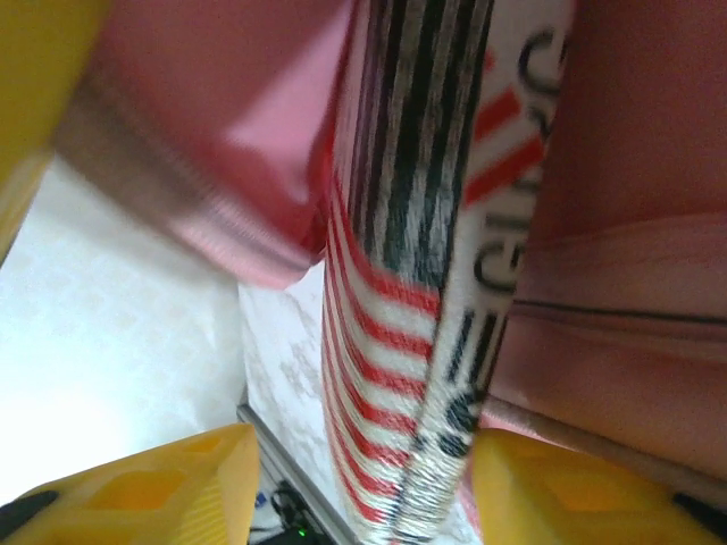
depth of the striped packet - 69 mm.
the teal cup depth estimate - Not visible.
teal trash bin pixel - No teal trash bin in this image.
